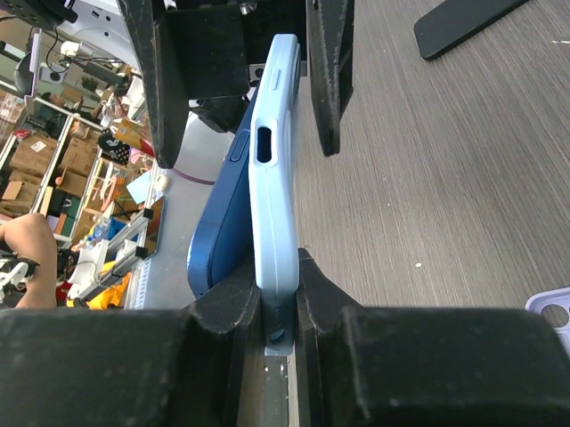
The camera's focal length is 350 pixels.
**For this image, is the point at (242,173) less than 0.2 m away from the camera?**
Yep.

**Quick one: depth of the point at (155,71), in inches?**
6.1 in.

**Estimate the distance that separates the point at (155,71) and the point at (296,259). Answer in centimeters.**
11.5 cm.

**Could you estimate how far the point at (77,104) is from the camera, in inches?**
165.6 in.

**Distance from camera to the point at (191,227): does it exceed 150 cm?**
Nope.

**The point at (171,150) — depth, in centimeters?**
16.2 cm.

